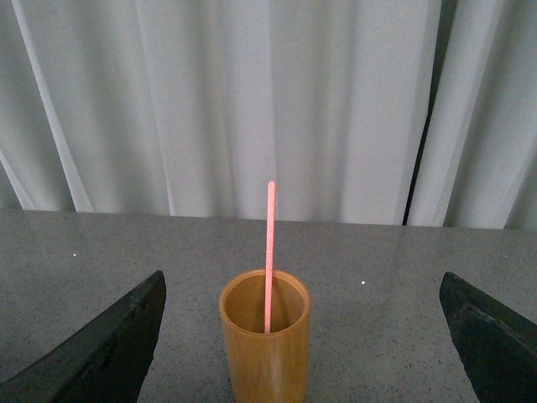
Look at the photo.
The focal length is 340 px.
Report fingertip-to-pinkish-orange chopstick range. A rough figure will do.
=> approximately 215 mm
